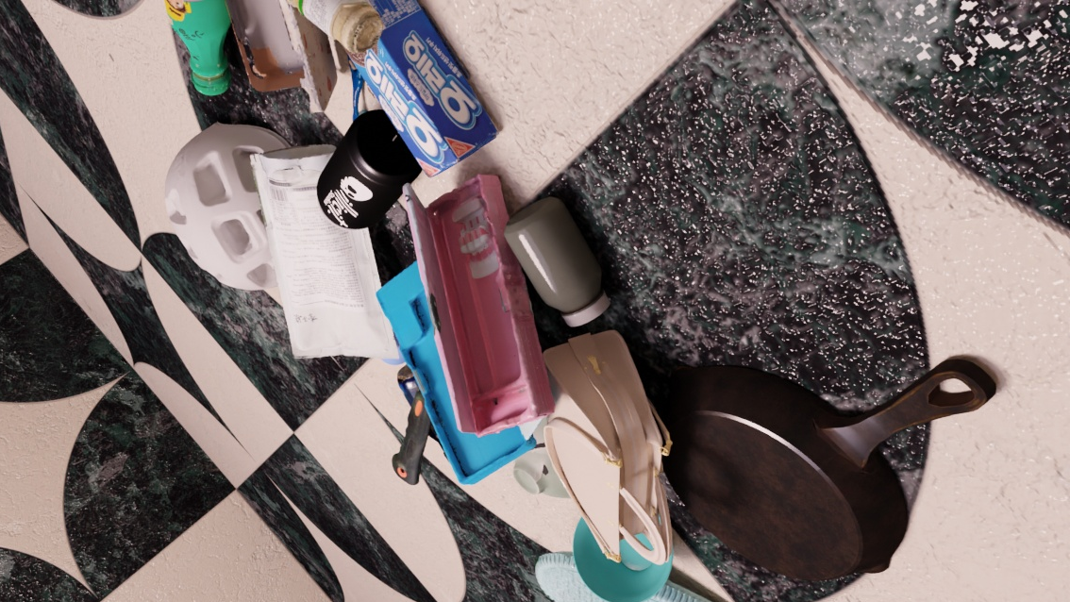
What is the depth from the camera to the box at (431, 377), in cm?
89.3
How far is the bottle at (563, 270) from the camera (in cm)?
76.5
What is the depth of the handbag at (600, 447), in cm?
81.0
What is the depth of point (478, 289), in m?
0.734
